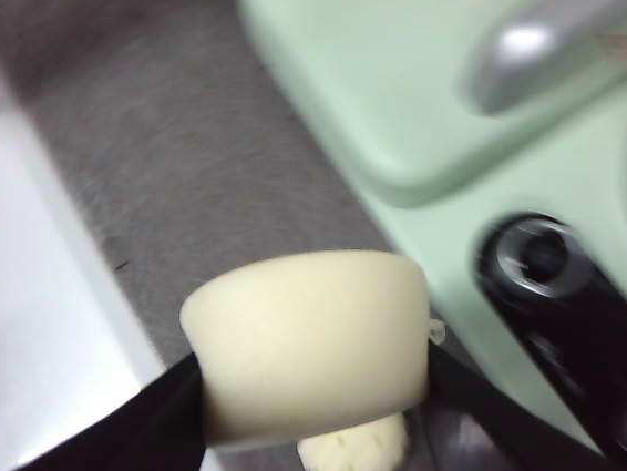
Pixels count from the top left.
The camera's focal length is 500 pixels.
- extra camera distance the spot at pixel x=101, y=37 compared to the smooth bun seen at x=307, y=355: 25.5 cm
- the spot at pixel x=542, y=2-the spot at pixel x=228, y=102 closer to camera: the spot at pixel x=542, y=2
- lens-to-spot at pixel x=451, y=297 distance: 23.1 cm
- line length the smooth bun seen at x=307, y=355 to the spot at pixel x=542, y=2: 15.8 cm
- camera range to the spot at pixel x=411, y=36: 22.3 cm
